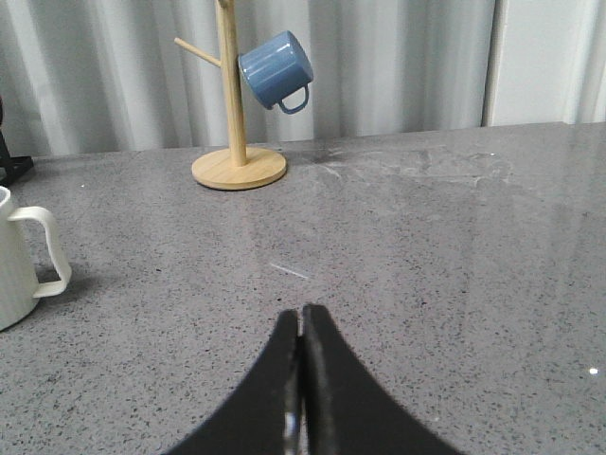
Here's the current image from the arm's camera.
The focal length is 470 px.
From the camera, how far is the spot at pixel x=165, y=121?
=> 76.1 centimetres
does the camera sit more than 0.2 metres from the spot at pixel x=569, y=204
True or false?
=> True
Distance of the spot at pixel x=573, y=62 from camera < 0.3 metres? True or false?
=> False
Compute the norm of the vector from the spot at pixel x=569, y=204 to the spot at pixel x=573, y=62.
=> 32.7 centimetres
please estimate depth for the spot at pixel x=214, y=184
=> 58.4 centimetres
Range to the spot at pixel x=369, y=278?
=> 39.8 centimetres
